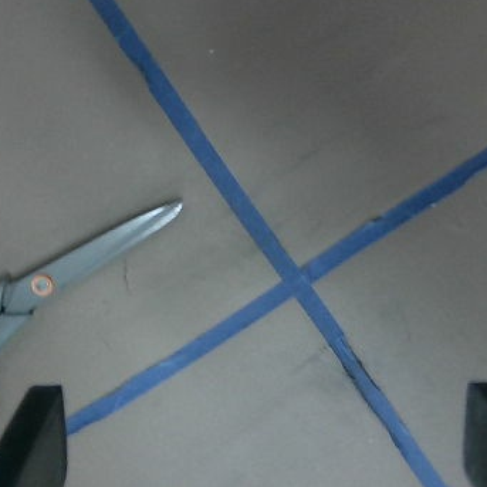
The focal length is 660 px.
Q1. Measured horizontally, which side edge of the photo is a longer distance from the blade at (84, 260): left or right?
A1. right

Q2. Were the blade at (84, 260) moved across to the gripper's other side, would it appear right of the gripper in the image?
A2. yes

